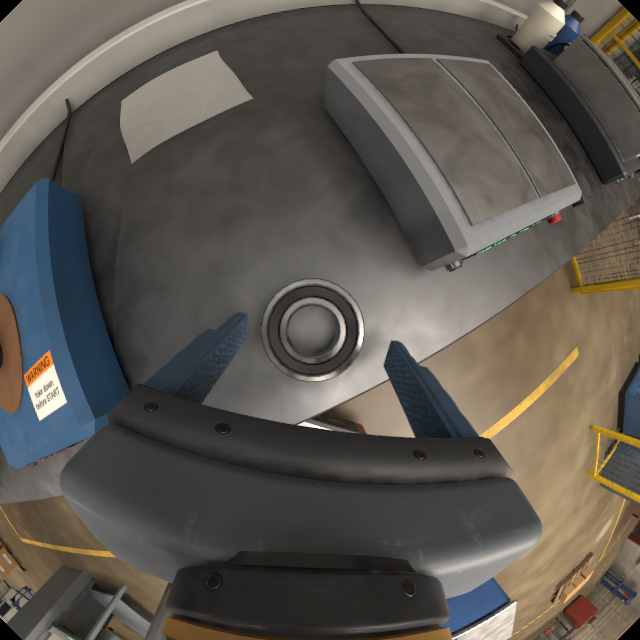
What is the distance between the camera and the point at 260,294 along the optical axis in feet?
0.799

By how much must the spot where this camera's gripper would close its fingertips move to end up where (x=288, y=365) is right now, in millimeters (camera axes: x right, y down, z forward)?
(-25, 22, 16)

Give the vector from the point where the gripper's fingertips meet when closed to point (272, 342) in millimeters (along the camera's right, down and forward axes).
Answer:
(-39, 2, 15)

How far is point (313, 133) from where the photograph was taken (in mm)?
248

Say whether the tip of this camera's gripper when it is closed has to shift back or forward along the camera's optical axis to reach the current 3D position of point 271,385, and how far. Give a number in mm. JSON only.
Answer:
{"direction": "forward", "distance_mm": 36}

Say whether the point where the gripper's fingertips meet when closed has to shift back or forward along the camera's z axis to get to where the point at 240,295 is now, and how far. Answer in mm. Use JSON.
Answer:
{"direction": "forward", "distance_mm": 35}

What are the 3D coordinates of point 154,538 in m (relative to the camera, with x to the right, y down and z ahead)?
(-0.032, 0.042, 0.031)

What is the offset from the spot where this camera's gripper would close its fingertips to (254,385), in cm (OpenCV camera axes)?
(-6.1, 4.6, 3.5)

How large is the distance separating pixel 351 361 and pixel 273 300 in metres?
0.085

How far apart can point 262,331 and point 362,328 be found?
0.086m

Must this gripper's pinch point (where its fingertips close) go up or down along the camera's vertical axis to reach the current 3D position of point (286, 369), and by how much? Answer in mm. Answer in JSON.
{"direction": "down", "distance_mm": 25}

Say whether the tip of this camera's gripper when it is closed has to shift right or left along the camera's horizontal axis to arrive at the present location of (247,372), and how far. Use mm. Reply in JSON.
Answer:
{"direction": "left", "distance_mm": 68}

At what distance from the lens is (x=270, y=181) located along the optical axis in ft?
0.805

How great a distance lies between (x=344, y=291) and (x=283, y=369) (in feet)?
0.278

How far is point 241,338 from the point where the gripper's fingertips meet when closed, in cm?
5.9

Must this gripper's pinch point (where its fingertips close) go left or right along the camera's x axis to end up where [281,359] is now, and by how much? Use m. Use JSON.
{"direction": "left", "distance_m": 0.031}

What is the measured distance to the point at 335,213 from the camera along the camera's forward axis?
9.77 inches

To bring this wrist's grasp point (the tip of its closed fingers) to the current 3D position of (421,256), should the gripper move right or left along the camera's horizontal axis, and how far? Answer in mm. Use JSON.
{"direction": "right", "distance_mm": 99}

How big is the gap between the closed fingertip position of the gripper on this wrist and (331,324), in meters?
0.043

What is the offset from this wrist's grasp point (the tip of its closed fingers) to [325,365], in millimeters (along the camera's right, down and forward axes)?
(7, 22, 17)
